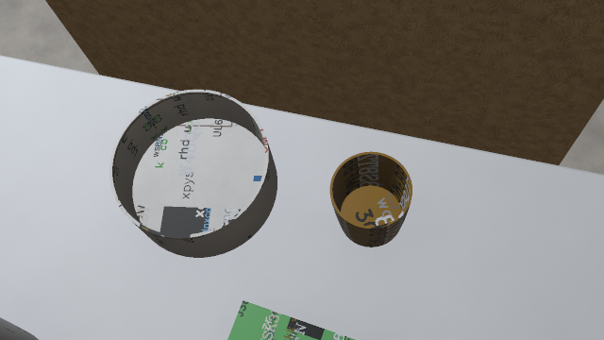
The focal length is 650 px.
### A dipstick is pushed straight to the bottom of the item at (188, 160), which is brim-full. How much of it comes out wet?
4 centimeters

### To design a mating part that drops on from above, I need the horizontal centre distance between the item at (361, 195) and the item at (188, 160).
11 centimeters

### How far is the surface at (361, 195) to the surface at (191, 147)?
12 centimeters

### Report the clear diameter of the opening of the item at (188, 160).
9 centimeters

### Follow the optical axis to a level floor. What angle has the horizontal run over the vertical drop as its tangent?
23°

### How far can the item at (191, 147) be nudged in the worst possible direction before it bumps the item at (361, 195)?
4 centimeters

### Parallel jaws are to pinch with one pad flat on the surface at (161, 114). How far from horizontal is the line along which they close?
0°

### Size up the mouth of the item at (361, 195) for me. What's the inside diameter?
4 centimeters

